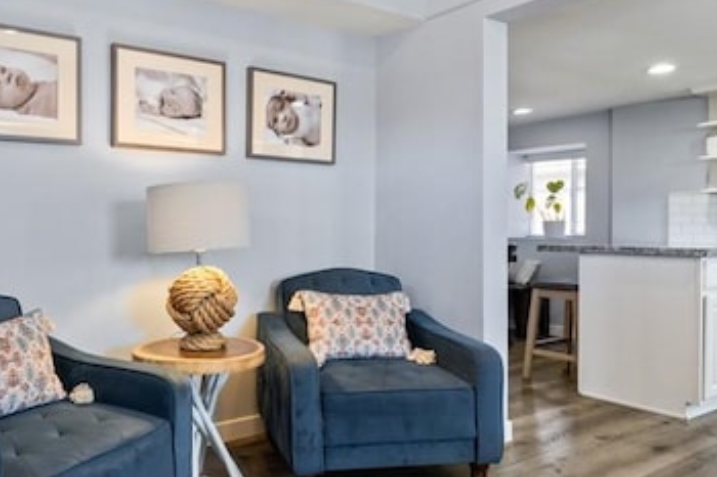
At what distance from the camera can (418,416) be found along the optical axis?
8.10 feet

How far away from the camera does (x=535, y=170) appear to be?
7.51m

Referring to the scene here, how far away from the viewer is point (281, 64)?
3.20 meters

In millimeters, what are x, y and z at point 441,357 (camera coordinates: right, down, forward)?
(336, 512, 2801)

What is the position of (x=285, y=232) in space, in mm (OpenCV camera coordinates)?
(-386, -30, 3218)

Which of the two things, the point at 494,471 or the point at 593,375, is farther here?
the point at 593,375

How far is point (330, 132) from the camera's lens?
11.2 ft

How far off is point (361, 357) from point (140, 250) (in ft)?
3.54

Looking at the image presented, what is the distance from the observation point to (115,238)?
2.59 meters

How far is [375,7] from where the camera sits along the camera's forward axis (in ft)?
10.3

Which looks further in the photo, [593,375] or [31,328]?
[593,375]

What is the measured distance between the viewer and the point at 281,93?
10.4 ft

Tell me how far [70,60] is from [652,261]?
3.26 meters

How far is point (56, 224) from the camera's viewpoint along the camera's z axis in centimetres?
242

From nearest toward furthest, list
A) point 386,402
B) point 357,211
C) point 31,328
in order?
point 31,328 → point 386,402 → point 357,211

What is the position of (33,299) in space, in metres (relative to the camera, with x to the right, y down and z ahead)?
(-1.30, 0.25, 2.35)

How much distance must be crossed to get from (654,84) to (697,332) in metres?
2.65

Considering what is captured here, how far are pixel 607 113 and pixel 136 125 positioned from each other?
5.20 metres

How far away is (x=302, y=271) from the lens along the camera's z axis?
10.8 ft

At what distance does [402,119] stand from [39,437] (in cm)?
247

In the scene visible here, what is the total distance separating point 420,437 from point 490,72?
5.68ft

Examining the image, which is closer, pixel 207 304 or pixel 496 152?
pixel 207 304

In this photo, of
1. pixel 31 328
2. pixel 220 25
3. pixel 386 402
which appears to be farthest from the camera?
pixel 220 25
